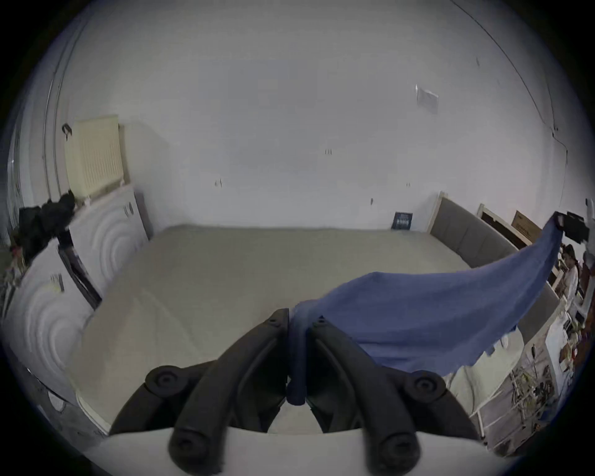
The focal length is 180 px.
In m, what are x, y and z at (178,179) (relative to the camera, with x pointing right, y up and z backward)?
(-0.759, 0.374, -0.910)

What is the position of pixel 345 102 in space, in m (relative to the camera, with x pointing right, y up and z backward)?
(0.262, 0.760, -0.763)

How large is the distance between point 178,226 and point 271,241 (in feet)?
2.225

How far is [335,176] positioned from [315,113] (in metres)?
0.391

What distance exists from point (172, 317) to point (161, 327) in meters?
0.055

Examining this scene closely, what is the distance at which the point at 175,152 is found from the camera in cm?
81.8

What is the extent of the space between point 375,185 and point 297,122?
622 millimetres

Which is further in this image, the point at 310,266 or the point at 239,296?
the point at 310,266

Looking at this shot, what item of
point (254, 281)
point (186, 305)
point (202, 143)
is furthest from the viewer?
point (202, 143)

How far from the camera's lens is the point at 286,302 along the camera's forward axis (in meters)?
0.597

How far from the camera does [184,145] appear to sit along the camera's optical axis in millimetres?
807

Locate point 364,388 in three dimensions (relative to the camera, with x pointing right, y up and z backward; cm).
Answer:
(2.3, -5.1, -4.3)

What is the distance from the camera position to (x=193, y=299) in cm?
55.8

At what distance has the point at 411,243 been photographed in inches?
39.53

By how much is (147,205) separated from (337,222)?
1387 millimetres

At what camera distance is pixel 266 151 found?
89.1cm

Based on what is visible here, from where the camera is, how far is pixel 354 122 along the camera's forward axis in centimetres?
82.9

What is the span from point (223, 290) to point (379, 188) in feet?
3.498

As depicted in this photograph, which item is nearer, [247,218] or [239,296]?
[239,296]

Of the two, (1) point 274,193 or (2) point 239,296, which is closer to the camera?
(2) point 239,296

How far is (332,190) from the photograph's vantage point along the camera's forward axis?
1.039 metres

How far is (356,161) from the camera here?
0.953 meters

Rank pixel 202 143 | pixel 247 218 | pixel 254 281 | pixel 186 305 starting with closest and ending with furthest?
pixel 186 305, pixel 254 281, pixel 202 143, pixel 247 218
